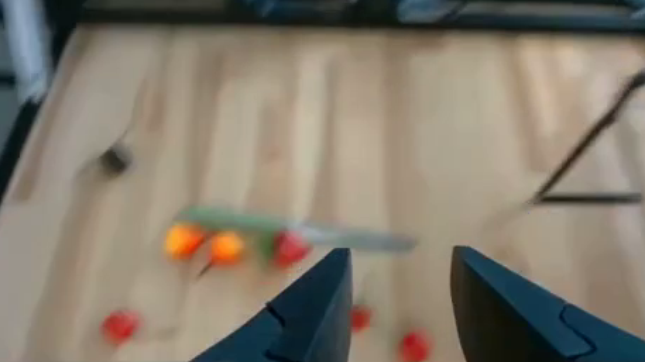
Depth estimate for the spot at pixel (370, 150), please.
18.7 in.
Checking: how far is the spot at pixel (551, 278) from my camera right now?
15.7 in.
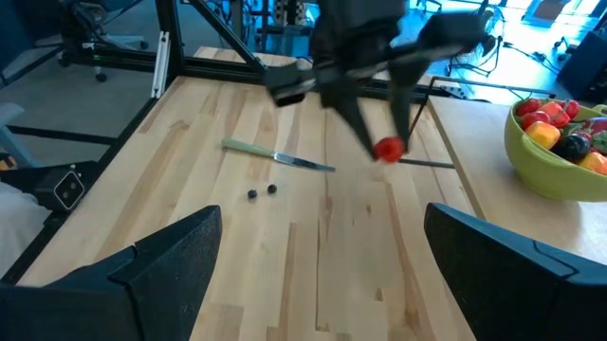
Depth estimate for the spot at pixel (196, 267), please.
3.4 in.
Checking: how far is the spot at pixel (42, 240) from my camera right now?
16.1 in.
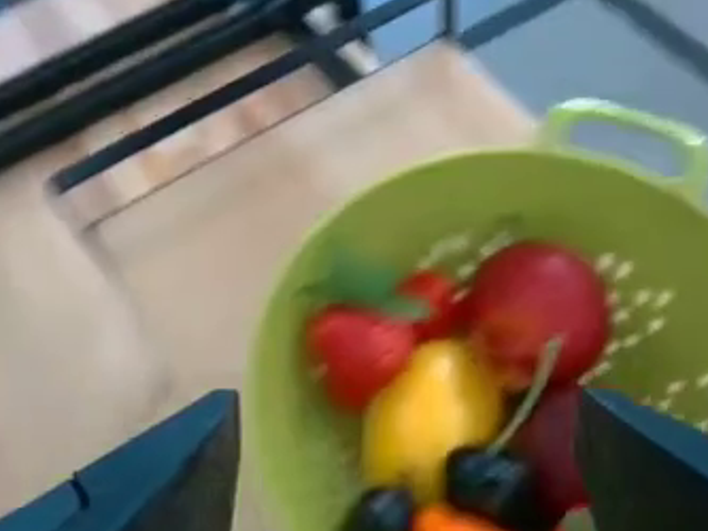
Depth estimate for the spot at pixel (534, 434), please.
7.4 in.
Checking: how far is the spot at pixel (660, 69) from my camera right now?
66.4 in.
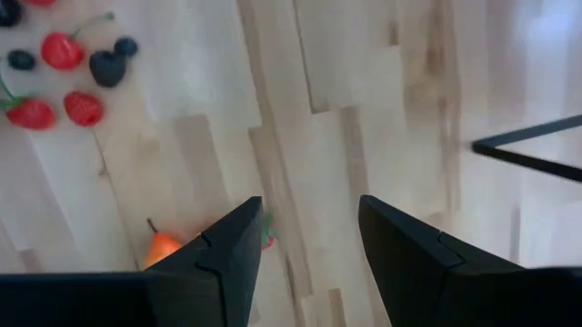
Depth estimate for the spot at pixel (310, 147), please.
10.6 in.
Checking: how far is the spot at pixel (318, 166) from my camera right now?
10.8 in.
